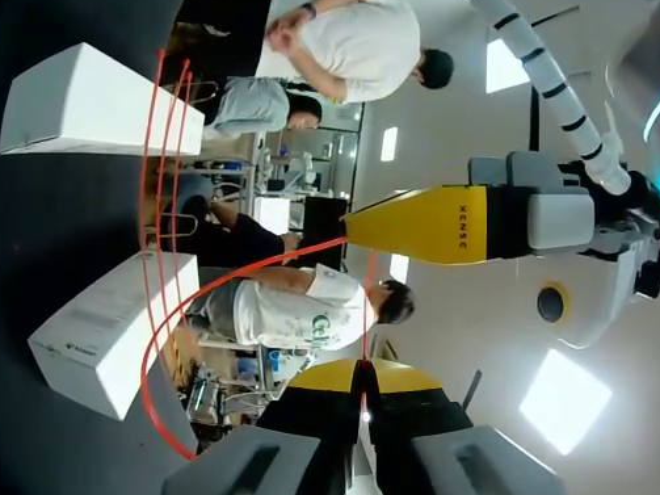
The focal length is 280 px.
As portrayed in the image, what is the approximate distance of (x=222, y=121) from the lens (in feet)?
3.779

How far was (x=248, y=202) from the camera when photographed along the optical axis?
1.760 m

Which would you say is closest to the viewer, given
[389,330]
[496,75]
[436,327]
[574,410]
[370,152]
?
[574,410]

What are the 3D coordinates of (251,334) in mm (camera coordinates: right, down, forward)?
(-356, 381, 1155)

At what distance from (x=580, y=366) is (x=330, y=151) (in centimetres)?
517.0

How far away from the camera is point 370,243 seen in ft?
0.308

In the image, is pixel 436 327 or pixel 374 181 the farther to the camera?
pixel 374 181

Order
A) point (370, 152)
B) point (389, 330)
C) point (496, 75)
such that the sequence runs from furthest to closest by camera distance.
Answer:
point (370, 152) > point (389, 330) > point (496, 75)

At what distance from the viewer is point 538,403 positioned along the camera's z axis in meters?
1.226

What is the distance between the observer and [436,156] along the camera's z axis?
9.757ft

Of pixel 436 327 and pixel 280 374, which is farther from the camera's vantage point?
pixel 280 374

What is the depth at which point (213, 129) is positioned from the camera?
1.184m

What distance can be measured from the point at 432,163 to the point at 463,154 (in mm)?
635

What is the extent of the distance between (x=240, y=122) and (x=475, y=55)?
8.542 feet

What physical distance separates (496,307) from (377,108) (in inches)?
184.06

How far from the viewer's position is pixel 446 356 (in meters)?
2.525

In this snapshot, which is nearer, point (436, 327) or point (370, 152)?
point (436, 327)

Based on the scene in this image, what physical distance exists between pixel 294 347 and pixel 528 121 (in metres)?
2.232

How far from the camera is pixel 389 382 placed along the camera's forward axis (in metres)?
0.078

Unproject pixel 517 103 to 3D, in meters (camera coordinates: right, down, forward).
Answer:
(1.500, -1.195, 1.651)

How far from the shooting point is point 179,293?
32.5 centimetres

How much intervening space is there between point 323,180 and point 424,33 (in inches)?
130.69

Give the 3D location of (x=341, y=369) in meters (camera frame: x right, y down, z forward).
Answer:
(0.003, 0.044, 0.093)
